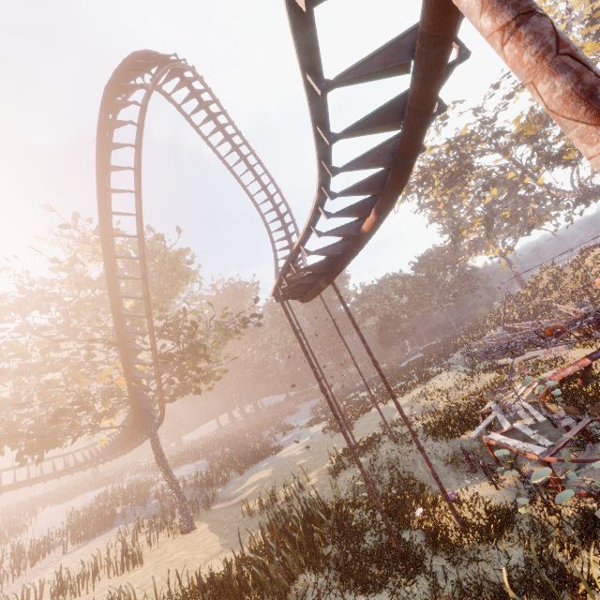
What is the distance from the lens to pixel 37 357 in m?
17.6

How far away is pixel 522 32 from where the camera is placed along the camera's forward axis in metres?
1.07

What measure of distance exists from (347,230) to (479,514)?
9.88 meters

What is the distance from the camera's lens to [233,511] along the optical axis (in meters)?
18.4

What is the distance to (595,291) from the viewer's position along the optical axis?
30938mm

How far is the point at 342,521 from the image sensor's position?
10.9 meters

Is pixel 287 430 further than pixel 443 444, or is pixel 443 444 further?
pixel 287 430

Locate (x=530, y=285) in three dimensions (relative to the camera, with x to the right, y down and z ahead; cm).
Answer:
(3421, -216, 4459)

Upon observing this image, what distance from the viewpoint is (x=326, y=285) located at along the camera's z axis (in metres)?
9.63

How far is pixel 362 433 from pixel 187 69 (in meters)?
25.0

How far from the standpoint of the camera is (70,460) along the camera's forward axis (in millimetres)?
63594

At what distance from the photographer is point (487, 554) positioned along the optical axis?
8164 mm

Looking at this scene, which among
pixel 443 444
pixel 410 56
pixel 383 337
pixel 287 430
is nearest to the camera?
pixel 410 56

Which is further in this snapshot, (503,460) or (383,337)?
(383,337)

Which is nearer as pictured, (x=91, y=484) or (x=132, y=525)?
(x=132, y=525)

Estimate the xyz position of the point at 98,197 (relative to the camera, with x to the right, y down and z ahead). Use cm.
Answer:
(-810, -414, 1209)

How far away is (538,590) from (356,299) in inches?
2638

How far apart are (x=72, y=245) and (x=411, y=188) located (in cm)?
3476

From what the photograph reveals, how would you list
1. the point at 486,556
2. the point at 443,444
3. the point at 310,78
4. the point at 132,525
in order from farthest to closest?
the point at 132,525, the point at 443,444, the point at 486,556, the point at 310,78

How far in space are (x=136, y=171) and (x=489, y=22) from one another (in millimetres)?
14025

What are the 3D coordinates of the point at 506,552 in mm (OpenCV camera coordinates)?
(5329, 6514, 7734)

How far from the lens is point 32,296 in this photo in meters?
16.2

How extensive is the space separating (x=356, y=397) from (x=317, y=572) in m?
32.6
